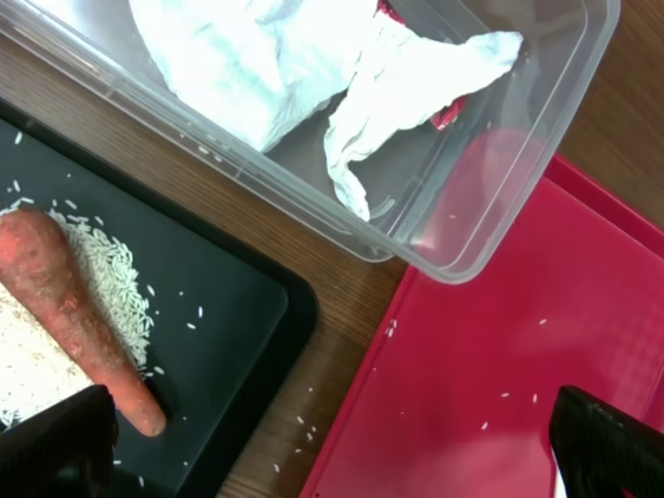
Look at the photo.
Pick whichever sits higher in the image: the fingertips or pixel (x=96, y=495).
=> The fingertips
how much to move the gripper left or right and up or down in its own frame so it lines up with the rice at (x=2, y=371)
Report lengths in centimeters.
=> Left 18.6 cm and down 9.7 cm
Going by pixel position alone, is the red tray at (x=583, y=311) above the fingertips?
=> Yes
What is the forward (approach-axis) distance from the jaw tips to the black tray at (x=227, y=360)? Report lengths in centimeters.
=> 15.7 cm
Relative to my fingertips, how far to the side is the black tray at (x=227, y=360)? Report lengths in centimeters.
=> Left 7.0 cm
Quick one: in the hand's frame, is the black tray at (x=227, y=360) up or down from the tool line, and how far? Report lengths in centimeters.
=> Down 11.8 cm
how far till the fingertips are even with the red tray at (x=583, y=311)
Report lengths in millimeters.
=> 241 mm
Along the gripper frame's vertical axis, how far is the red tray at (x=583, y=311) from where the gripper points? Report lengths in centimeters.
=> Down 13.8 cm
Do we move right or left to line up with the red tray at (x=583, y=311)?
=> Right
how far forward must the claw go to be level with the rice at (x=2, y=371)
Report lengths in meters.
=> 0.121 m
